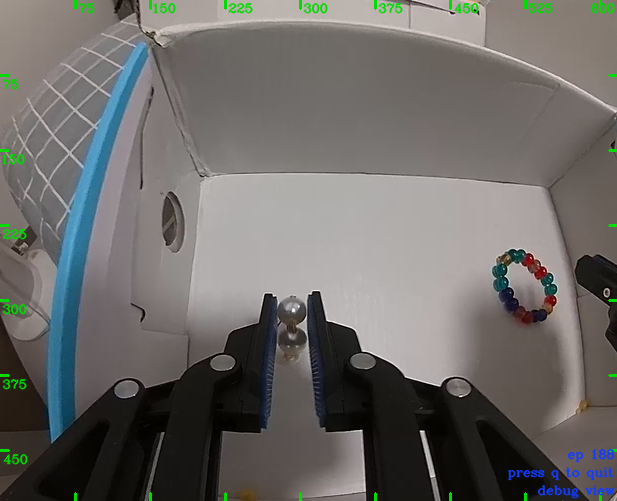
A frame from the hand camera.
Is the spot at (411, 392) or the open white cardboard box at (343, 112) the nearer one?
the spot at (411, 392)
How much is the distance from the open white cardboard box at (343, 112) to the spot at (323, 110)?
about 1.2 centimeters
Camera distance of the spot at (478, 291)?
about 19.9 centimeters
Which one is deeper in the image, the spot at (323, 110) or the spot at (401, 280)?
the spot at (401, 280)
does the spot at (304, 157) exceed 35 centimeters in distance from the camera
no
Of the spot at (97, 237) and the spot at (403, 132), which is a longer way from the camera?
the spot at (403, 132)
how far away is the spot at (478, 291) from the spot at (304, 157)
about 15.7 centimeters
